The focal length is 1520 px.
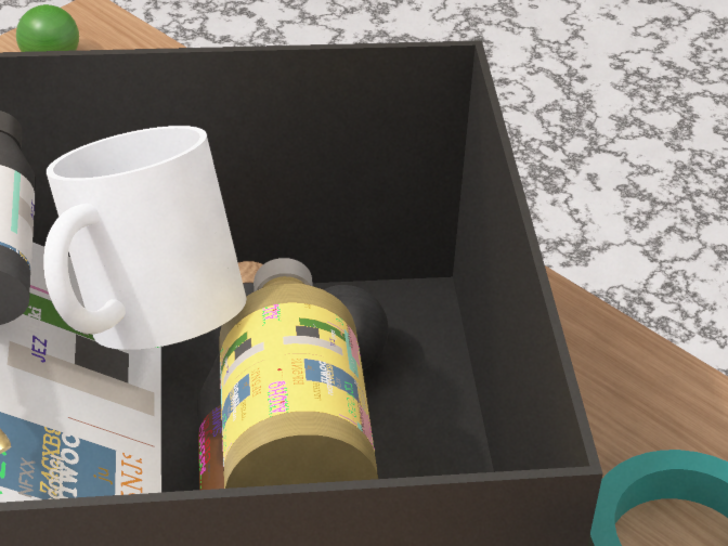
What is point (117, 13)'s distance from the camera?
44.10 inches

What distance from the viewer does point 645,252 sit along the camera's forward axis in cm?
221.9

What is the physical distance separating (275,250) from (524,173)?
149.7cm

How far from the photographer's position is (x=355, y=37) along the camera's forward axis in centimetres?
261.0

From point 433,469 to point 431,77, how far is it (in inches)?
8.25

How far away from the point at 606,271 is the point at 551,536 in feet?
5.26

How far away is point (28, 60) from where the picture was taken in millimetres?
783

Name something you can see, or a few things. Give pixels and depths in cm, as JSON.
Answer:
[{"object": "ball", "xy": [47, 29], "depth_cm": 103.6}]

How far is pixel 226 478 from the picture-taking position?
0.65 m

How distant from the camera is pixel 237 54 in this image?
793 millimetres

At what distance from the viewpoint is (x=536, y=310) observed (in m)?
0.68

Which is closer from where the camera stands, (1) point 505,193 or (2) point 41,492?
(2) point 41,492

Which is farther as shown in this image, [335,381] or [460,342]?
[460,342]

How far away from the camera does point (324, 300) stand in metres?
0.72

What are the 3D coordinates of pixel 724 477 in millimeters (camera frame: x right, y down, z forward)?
(186, 105, 778)

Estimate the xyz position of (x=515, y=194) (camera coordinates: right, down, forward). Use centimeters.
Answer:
(7.1, -3.7, 71.4)

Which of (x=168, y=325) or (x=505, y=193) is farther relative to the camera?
(x=505, y=193)

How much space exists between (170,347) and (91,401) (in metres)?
0.13
